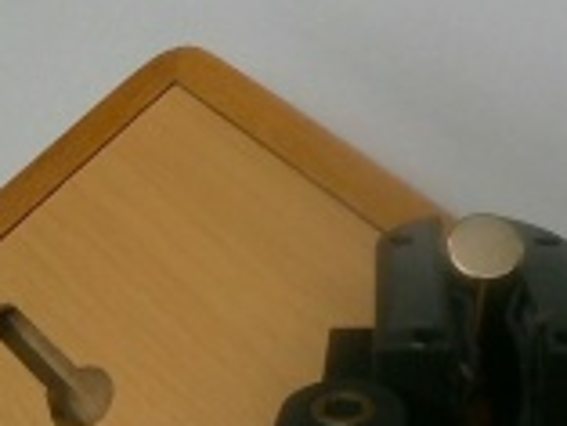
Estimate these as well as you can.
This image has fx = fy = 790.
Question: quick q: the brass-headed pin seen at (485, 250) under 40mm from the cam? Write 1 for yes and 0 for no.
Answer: 0

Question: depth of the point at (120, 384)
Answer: 129mm or so.

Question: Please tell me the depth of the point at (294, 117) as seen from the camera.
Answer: That's 154mm.

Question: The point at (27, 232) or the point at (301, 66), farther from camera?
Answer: Farther: the point at (301, 66)

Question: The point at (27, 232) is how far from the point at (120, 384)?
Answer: Around 37mm.

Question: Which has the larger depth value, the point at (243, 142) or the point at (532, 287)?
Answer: That's the point at (243, 142).

